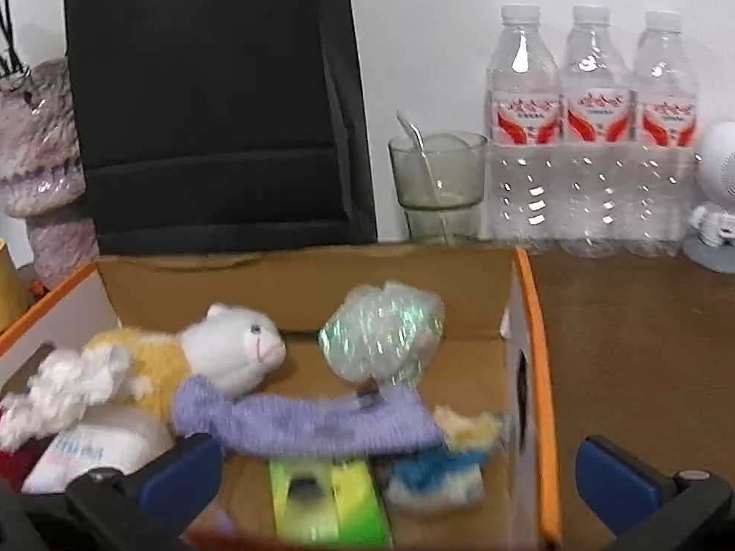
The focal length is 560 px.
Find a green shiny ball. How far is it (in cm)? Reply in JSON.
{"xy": [385, 334], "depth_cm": 32.1}
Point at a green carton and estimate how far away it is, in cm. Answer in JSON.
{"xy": [329, 499], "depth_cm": 24.4}
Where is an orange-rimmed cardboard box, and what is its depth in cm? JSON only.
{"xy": [538, 338], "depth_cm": 25.9}
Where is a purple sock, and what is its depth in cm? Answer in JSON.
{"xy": [318, 424], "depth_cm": 27.8}
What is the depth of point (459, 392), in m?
0.34
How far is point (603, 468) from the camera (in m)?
0.11
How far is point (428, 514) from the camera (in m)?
0.26
